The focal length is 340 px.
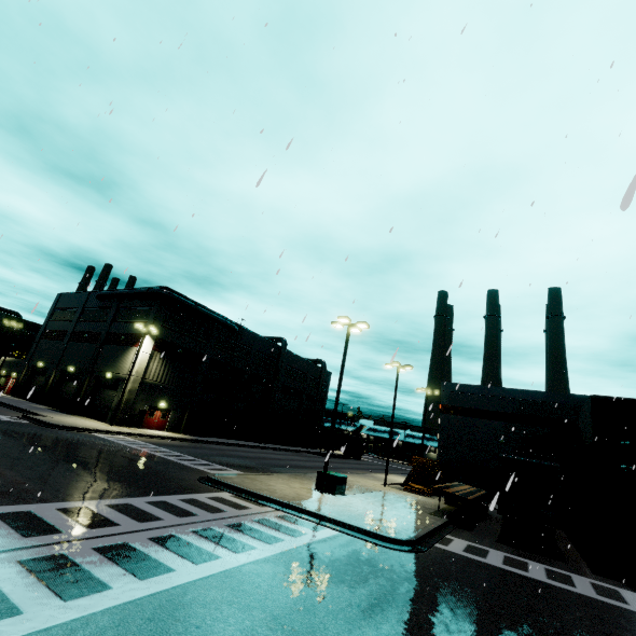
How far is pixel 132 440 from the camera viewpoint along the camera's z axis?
2772 cm

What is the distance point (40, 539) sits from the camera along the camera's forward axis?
771 cm

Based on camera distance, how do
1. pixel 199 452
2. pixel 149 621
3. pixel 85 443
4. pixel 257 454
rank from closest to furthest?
pixel 149 621 → pixel 85 443 → pixel 199 452 → pixel 257 454

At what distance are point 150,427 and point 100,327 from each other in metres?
14.3

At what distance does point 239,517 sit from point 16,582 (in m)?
7.21

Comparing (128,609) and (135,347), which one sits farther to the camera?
(135,347)

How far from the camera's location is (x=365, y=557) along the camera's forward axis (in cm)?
1068

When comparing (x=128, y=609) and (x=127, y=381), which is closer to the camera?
(x=128, y=609)

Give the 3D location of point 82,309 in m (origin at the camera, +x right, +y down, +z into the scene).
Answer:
(-30.86, -0.99, 45.70)

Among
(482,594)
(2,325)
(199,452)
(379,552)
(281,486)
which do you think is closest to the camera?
(482,594)

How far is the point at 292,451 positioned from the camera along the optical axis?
5115 cm

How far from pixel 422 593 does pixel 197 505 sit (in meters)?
8.15

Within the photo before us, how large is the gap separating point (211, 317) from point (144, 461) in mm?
24320

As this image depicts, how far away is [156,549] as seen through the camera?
837cm

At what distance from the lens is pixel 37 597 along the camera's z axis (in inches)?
223

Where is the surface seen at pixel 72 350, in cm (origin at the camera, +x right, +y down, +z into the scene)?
(-3024, 413, 4311)

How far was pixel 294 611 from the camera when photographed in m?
6.76

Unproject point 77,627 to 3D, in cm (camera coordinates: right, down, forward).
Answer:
(-351, 454, 515)

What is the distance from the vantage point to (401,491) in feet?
89.3

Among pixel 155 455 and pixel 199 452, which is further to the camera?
pixel 199 452

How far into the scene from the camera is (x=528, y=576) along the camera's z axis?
12088mm

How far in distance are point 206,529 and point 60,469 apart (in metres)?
7.99

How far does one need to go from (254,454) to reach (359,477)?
444 inches
